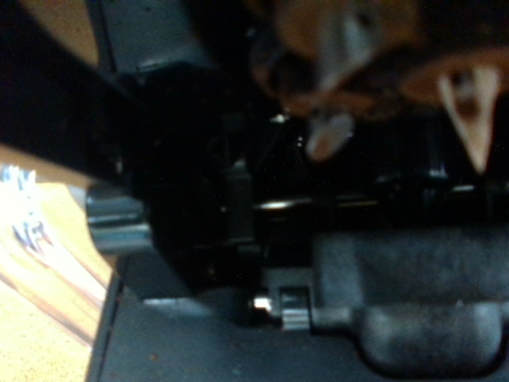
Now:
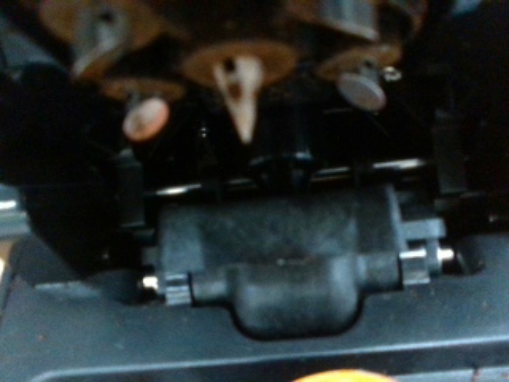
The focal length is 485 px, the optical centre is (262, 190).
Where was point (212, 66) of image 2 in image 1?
[437, 78]
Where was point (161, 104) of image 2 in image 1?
[350, 122]
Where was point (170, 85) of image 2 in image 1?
[367, 101]
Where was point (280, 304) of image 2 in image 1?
[417, 340]
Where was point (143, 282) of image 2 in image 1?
[255, 302]
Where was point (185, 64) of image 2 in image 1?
[410, 76]
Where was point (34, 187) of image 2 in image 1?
[157, 200]
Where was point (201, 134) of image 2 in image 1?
[296, 143]
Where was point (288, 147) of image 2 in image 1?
[421, 163]
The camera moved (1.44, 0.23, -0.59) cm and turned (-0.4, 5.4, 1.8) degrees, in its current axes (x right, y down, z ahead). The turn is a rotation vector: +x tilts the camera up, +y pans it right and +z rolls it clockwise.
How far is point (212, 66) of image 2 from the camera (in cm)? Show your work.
In image 1: (437, 78)
Lens distortion: small
Corrected for the turn = (437, 78) rotated by (0.4, -5.4, -1.8) degrees = (384, 73)
Disparity in x = 384 - 212 = 172 px
Pixels from centre = 384 - 262 = 122 px
Depth = (focal length * move right - pixels from centre * move ahead) / disparity = (485 * 1.44 - 122 * (-0.59)) / 172 = (698.4 - (-71.98)) / 172 = 770.38 / 172 = 4.5 cm
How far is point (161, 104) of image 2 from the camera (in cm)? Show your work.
In image 1: (350, 122)
Lens distortion: small
Corrected for the turn = (350, 122) rotated by (0.4, -5.4, -1.8) degrees = (301, 117)
Disparity in x = 301 - 161 = 140 px
Pixels from centre = 301 - 262 = 39 px
Depth = (focal length * move right - pixels from centre * move ahead) / disparity = (485 * 1.44 - 39 * (-0.59)) / 140 = (698.4 - (-23.01)) / 140 = 721.41 / 140 = 5.2 cm
